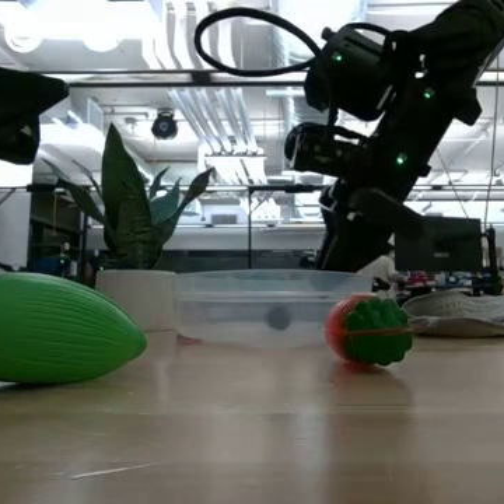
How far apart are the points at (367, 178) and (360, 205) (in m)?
0.075
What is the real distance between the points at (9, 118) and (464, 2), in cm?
39.6
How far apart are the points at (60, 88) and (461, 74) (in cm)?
33.9
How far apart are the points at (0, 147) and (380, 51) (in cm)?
36.3
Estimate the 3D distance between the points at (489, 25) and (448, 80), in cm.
5.2
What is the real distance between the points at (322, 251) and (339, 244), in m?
0.050
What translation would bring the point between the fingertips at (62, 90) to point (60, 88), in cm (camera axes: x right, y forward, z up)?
0.1, -0.4, 0.0
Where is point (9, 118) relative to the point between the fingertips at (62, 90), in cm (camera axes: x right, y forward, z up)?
-4.5, 0.2, -2.3
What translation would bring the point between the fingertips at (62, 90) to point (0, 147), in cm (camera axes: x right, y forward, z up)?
-8.4, 4.9, -3.6
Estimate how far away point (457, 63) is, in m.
0.391
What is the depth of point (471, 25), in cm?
37.3
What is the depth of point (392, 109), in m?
0.399
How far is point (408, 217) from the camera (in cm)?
33.2
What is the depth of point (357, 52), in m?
0.403
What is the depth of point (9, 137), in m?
0.405
